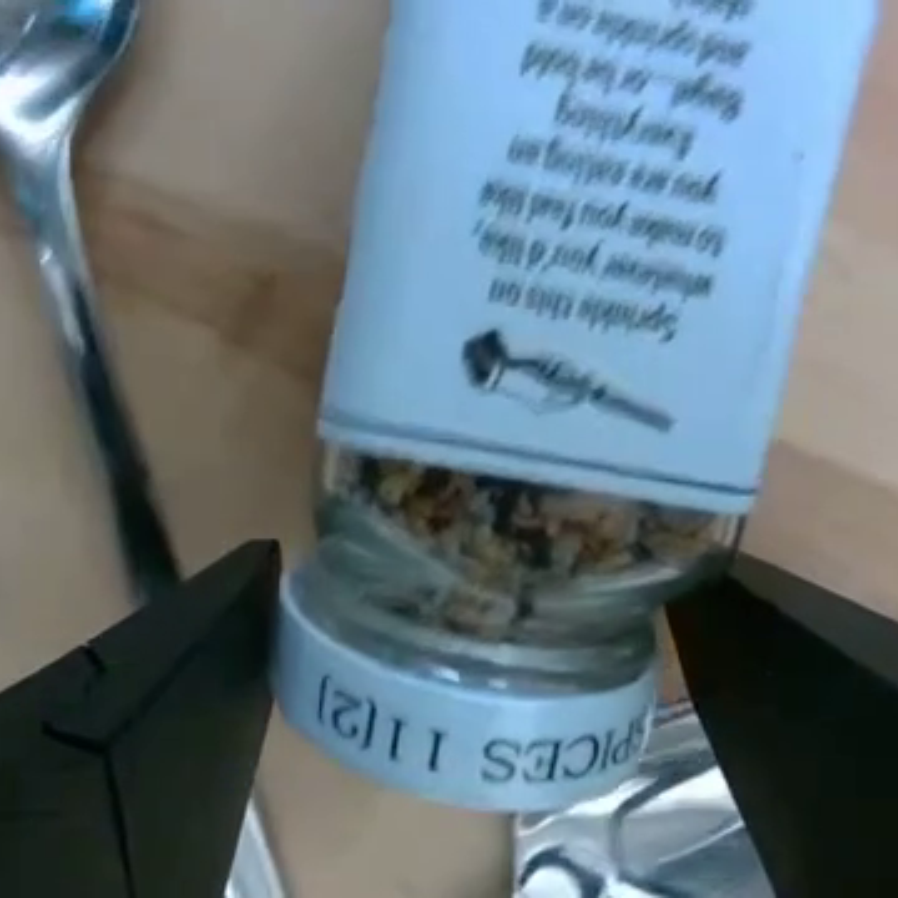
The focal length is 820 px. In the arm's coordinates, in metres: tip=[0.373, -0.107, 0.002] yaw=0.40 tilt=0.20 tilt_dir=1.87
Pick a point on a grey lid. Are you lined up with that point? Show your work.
Grey lid: at (470, 724)
Spot straight below the gripper: (495, 583)
Offset right in the image ≈ -0.006 m
Offset up in the image ≈ -0.004 m
Image right, in the arm's axes = (cos(yaw), sin(yaw)) = (cos(0.40), sin(0.40)) = (0.921, 0.389)
Image up, in the arm's axes = (-sin(yaw), cos(yaw)) = (-0.389, 0.921)
Move = offset right × image right + offset up × image up = -0.006 × (0.921, 0.389) + (-0.004) × (-0.389, 0.921) = (-0.004, -0.006) m
New position = tip + move = (0.373, -0.107) + (-0.004, -0.006) = (0.369, -0.113) m
Distance to move = √((-0.004)² + (-0.006)²) = 0.007 m
Lined up (within 0.02 m)? 0.007 < 0.02, so yes
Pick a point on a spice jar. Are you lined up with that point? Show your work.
Spice jar: at (582, 298)
Spot straight below the gripper: (495, 583)
Offset right in the image ≈ 0.003 m
Offset up in the image ≈ 0.037 m
Image right, in the arm's axes = (cos(yaw), sin(yaw)) = (cos(0.40), sin(0.40)) = (0.921, 0.389)
Image up, in the arm's axes = (-sin(yaw), cos(yaw)) = (-0.389, 0.921)
Move = offset right × image right + offset up × image up = 0.003 × (0.921, 0.389) + 0.037 × (-0.389, 0.921) = (-0.012, 0.035) m
New position = tip + move = (0.373, -0.107) + (-0.012, 0.035) = (0.361, -0.072) m
Distance to move = √((-0.012)² + 0.035²) = 0.037 m
Lined up (within 0.02 m)? 0.037 ≥ 0.02, so no
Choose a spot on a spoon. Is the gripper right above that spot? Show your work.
Spoon: at (48, 150)
Spot straight below the gripper: (495, 583)
Offset right in the image ≈ -0.057 m
Offset up in the image ≈ 0.056 m
Image right, in the arm's axes = (cos(yaw), sin(yaw)) = (cos(0.40), sin(0.40)) = (0.921, 0.389)
Image up, in the arm's axes = (-sin(yaw), cos(yaw)) = (-0.389, 0.921)
Move = offset right × image right + offset up × image up = -0.057 × (0.921, 0.389) + 0.056 × (-0.389, 0.921) = (-0.074, 0.029) m
New position = tip + move = (0.373, -0.107) + (-0.074, 0.029) = (0.299, -0.078) m
Distance to move = √((-0.074)² + 0.029²) = 0.079 m
Lined up (within 0.02 m)? 0.079 ≥ 0.02, so no
